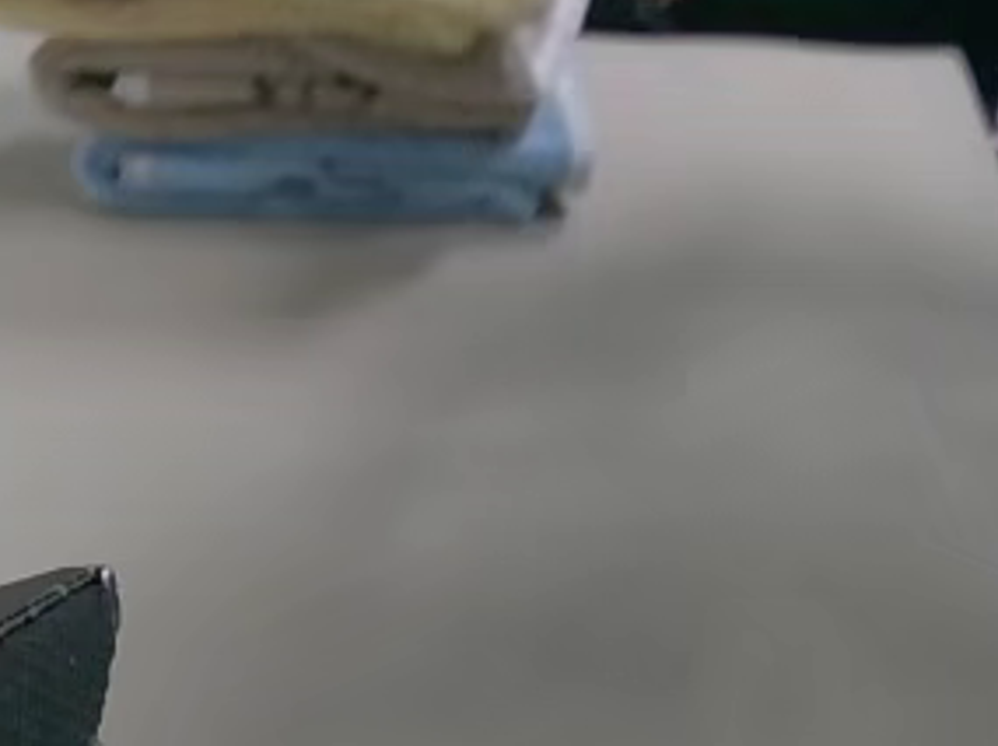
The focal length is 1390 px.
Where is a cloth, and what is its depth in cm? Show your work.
Location: (358, 180)
Opposite edges: (99, 201), (590, 153)
Span in the image = √((590 − 99)² + (201 − 153)²) = 493 px
Real span ≈ 16.3 cm
Distance = focal length × real span ÷ span in the image = 1390 × 16.3 ÷ 493 = 46.0 cm
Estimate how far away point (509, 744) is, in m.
0.245
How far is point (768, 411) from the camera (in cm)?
35.5
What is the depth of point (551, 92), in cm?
46.0
